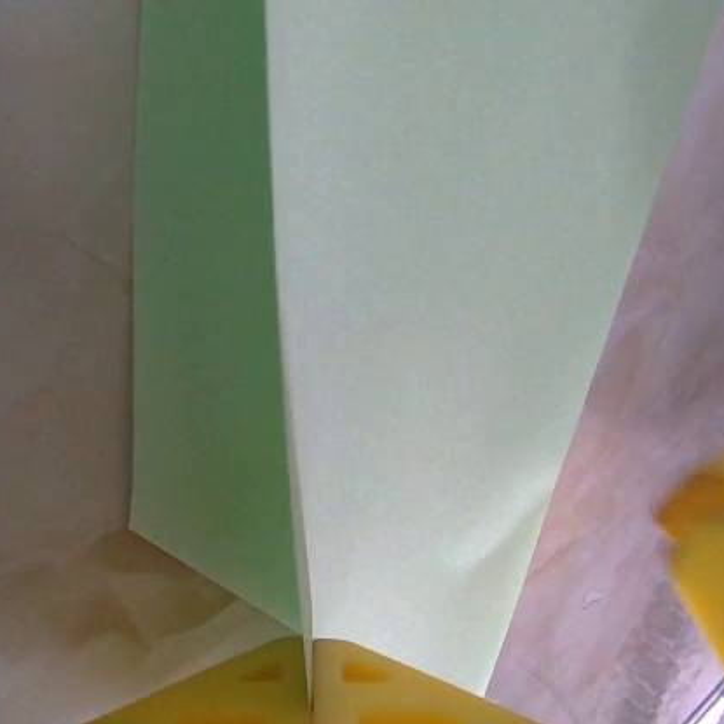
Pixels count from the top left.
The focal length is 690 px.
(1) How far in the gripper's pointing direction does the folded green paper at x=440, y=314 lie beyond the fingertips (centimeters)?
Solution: ~2.7 centimeters
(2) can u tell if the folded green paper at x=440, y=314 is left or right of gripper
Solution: Right
